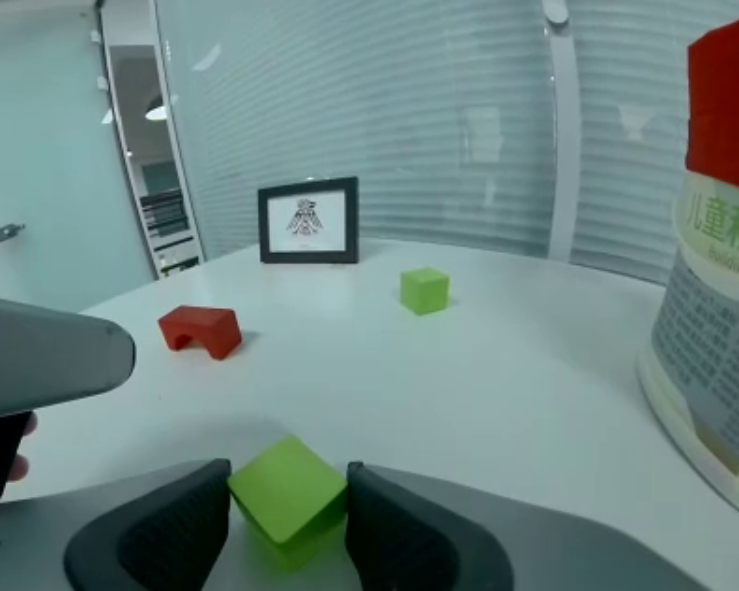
Operator: Give me the direct distance from the red arch block at pixel 201,331 to the small green cube at pixel 289,489. [centimeters] Reply in plain English.
Robot: The distance of the red arch block at pixel 201,331 from the small green cube at pixel 289,489 is about 13.5 centimetres.
Operator: Identify the one closer to the camera: the small green cube at pixel 289,489 or the red arch block at pixel 201,331. Reply in plain English.
Robot: Of the red arch block at pixel 201,331 and the small green cube at pixel 289,489, the one nearer the lens is the small green cube.
Operator: How far into the scene is the surface at 406,180, counting from the camera? [centimeters] Reply in plain English.
Robot: The surface at 406,180 appears at a camera distance of 49.0 centimetres.
Operator: Quick one: the surface at 375,432 nearer the lens than the surface at 408,103?
Robot: yep
Operator: Guess how far the surface at 423,446 is from the lens. [centimeters] Reply in plain English.
Robot: The image puts the surface at 423,446 at a depth of 12.3 centimetres.
Operator: Let me know whether the surface at 369,440 is farther from the camera than 22 centimetres.
Robot: nope
Operator: What's the distance from my viewpoint to the surface at 100,129? [centimeters] Reply in plain English.
Robot: The camera sees the surface at 100,129 at a depth of 105.3 centimetres.
